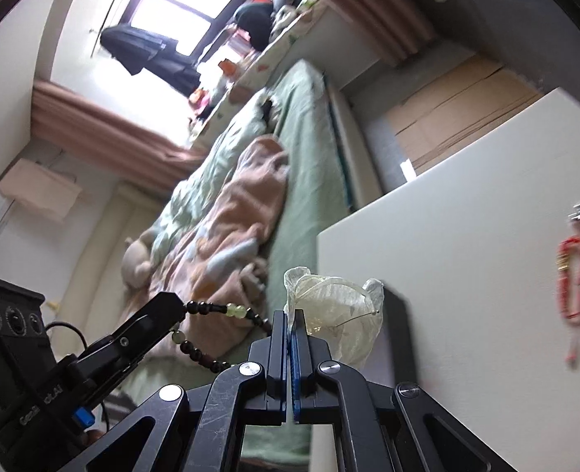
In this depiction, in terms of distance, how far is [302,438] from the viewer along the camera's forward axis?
225 millimetres

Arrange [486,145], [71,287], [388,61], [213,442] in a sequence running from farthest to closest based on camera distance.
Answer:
[71,287] > [388,61] > [486,145] > [213,442]

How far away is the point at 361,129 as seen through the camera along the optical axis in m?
1.258

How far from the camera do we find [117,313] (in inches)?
67.43

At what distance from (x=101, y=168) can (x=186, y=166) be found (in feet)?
3.077

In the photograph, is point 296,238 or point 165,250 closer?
point 296,238

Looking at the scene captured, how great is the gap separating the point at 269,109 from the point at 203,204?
18.25 inches

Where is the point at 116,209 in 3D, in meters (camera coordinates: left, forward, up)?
(1.686, 2.066, 0.284)

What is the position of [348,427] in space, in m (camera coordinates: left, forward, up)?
(-0.015, 0.049, -0.047)

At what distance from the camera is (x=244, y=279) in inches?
15.89

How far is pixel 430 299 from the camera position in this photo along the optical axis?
20.6 centimetres

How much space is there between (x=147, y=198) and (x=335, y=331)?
2.599 meters

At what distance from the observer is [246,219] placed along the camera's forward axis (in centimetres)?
52.6

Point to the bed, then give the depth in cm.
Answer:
(305, 183), 51.6 cm

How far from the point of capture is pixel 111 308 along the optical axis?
1709 millimetres

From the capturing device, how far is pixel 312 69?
1.166 metres

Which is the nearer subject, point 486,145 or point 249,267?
point 486,145

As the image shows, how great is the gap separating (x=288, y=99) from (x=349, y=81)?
0.817 m
